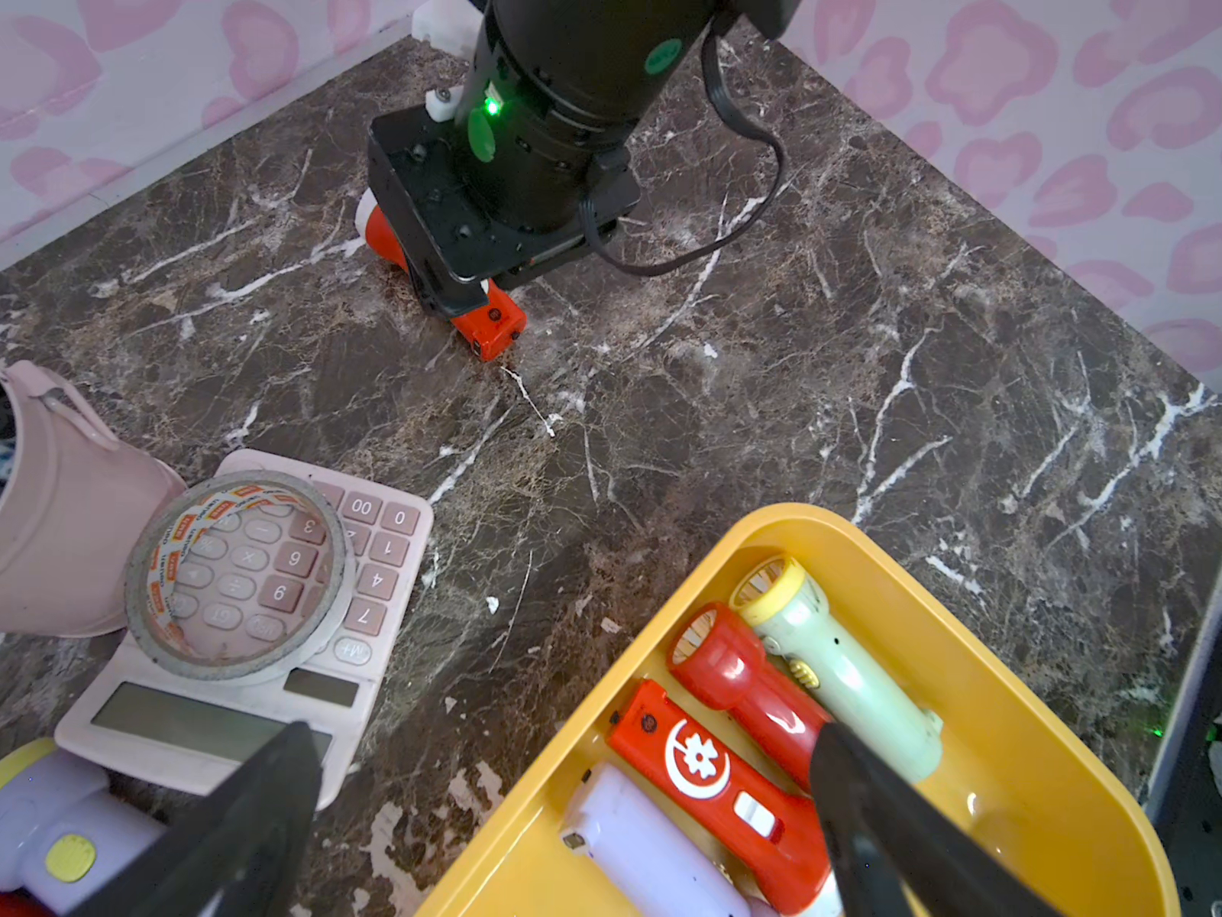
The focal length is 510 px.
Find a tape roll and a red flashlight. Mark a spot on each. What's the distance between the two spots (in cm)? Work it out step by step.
Tape roll: at (235, 491), depth: about 25.3 cm
Red flashlight: at (764, 823), depth: about 23.5 cm
Offset across the image: about 29.0 cm
Depth offset = 25.3 - 23.5 = 1.8 cm
Total distance = sqrt(offset across the image^2 + depth offset^2) = sqrt(29.0^2 + 1.8^2) = 29.1 cm
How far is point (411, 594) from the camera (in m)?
0.27
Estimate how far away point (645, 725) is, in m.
0.25
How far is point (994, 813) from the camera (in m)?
0.28
